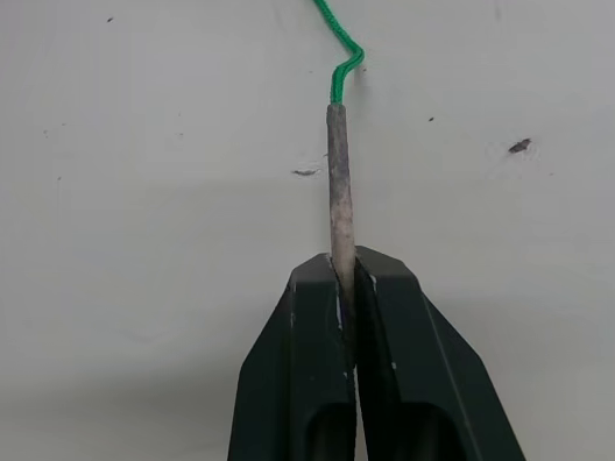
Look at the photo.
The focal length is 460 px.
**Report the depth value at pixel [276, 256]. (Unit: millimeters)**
about 110 mm

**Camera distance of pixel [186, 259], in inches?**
about 4.3 in

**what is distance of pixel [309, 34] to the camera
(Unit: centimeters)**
about 13.1 cm

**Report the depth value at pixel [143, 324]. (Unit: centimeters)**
about 10.5 cm

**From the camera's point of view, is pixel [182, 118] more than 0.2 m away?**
no

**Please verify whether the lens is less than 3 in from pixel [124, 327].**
no

